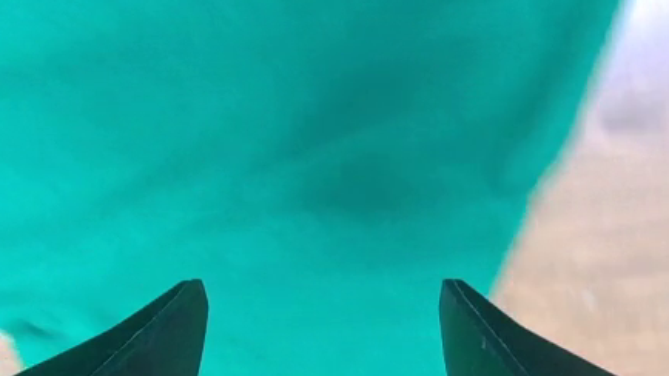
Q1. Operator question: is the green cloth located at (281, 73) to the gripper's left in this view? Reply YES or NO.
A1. YES

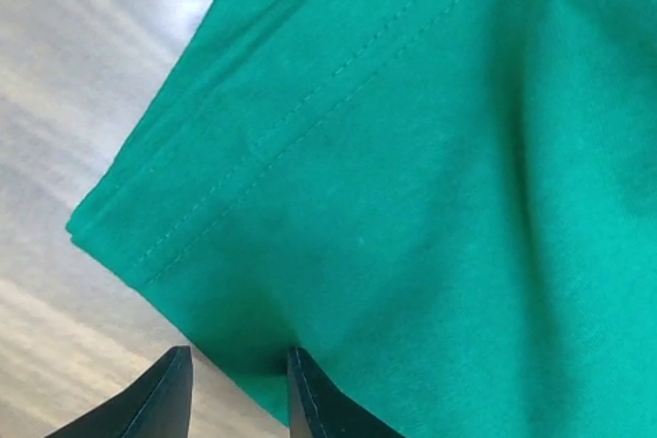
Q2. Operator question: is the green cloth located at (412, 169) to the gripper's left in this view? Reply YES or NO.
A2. NO

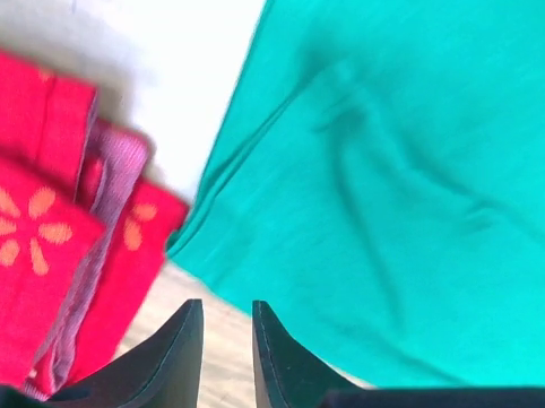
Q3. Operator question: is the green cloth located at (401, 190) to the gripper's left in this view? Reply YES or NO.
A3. NO

